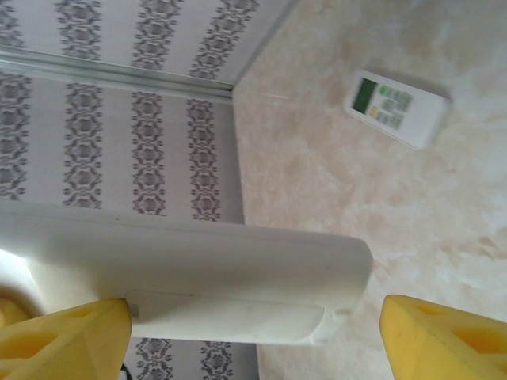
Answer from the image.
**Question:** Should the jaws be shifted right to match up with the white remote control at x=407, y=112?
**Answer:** Yep

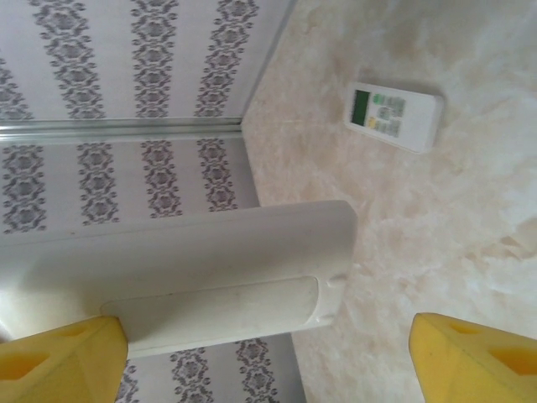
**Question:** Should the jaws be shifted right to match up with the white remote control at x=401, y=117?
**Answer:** Yep

